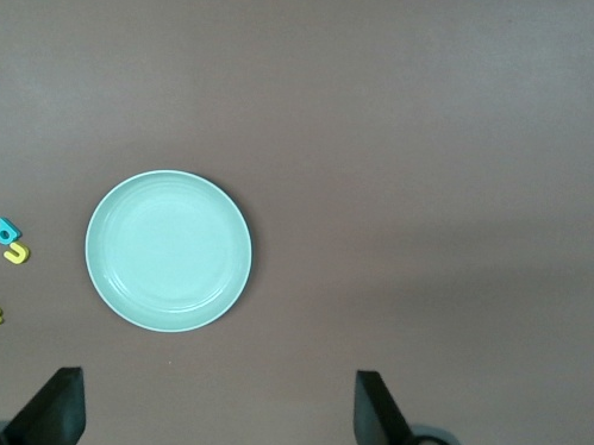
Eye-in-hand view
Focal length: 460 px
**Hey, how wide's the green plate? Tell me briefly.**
The estimated width of the green plate is 200mm.

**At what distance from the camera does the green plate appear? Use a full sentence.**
From the look of it, the green plate is 569mm from the camera.

